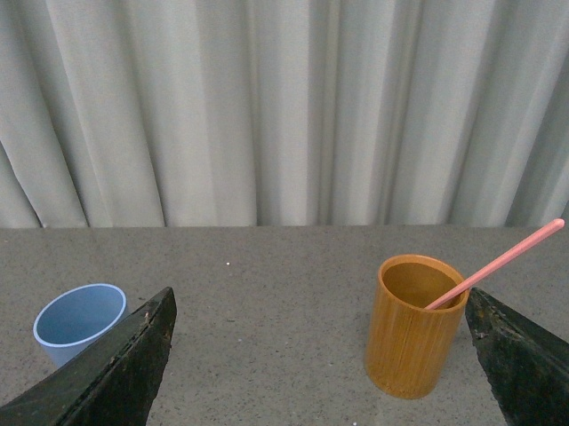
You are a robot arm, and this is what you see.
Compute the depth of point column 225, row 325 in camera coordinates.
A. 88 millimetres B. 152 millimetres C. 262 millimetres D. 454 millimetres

D

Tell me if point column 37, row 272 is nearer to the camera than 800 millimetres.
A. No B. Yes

B

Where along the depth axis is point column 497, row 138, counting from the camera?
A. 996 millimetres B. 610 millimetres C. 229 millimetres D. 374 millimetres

B

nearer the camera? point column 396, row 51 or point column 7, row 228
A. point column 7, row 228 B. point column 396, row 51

B

